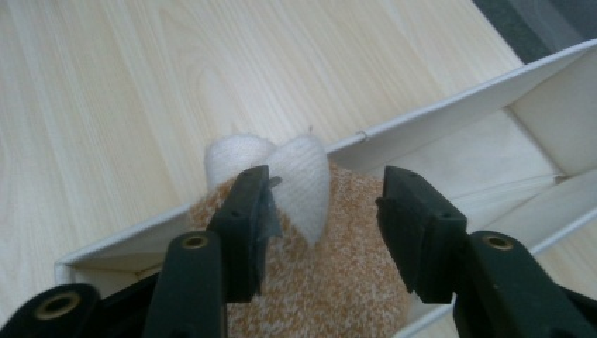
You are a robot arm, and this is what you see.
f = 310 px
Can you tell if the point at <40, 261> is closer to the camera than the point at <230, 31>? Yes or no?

yes

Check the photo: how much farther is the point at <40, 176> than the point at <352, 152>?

2 inches

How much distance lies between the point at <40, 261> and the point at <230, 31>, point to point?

11 inches

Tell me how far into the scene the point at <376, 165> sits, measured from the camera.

11 inches

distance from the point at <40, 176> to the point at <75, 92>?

3 inches

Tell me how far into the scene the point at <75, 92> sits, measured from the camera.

11 inches

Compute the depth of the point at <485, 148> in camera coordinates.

12 inches

